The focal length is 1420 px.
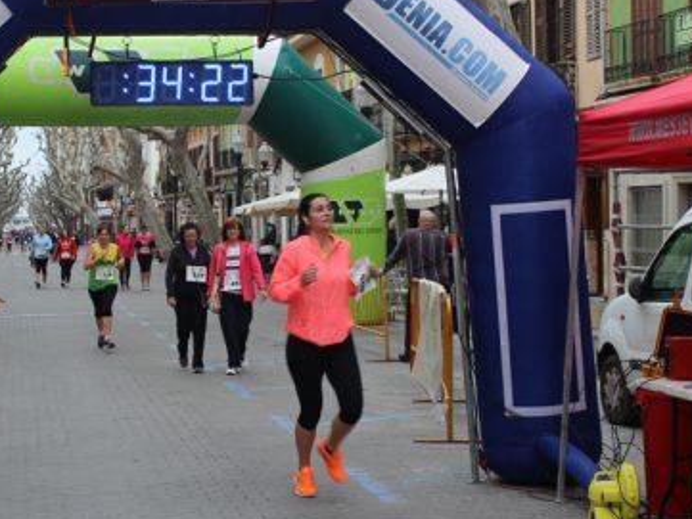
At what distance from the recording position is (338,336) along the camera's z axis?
28.3ft

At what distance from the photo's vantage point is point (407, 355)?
17.3 metres

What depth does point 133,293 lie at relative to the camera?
3593 cm

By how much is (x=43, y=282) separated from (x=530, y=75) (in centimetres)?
3244

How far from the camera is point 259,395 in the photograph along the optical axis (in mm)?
13960

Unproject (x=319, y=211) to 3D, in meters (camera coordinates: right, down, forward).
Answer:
(-0.16, -0.29, 8.64)

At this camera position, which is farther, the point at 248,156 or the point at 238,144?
the point at 248,156

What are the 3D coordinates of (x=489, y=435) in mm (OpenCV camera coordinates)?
(906, 1115, 9099)

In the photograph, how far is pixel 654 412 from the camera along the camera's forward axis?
7.77 meters

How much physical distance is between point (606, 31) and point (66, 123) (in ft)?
39.9

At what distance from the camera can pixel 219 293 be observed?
1595 centimetres

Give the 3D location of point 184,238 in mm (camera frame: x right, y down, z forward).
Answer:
(-1910, -250, 16783)

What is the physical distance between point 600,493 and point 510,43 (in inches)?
112

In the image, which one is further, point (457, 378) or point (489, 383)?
point (457, 378)

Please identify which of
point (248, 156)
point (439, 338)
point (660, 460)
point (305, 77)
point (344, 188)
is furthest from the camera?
point (248, 156)

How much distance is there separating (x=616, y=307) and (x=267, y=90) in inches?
331

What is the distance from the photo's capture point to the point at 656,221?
27.1m

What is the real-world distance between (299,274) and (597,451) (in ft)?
7.13

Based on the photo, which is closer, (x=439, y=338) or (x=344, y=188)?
(x=439, y=338)

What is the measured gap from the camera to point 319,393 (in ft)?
28.3

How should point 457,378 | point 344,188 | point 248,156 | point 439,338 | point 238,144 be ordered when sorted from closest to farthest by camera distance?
point 439,338 < point 457,378 < point 344,188 < point 238,144 < point 248,156

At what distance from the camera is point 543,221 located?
884 centimetres

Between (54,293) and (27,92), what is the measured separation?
17959 mm
